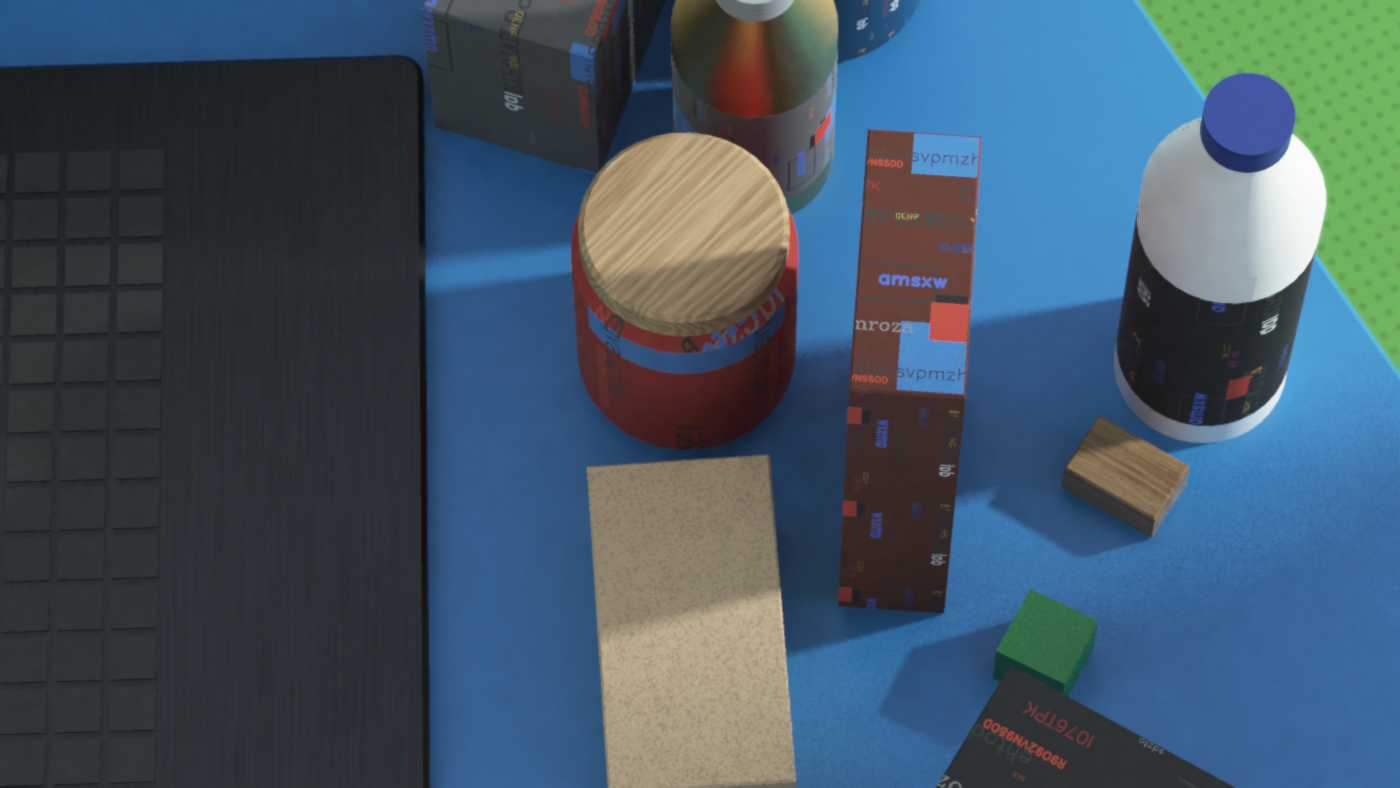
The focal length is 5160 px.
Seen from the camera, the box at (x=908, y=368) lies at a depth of 5.4 ft.
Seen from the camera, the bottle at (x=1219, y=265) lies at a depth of 5.6 ft.
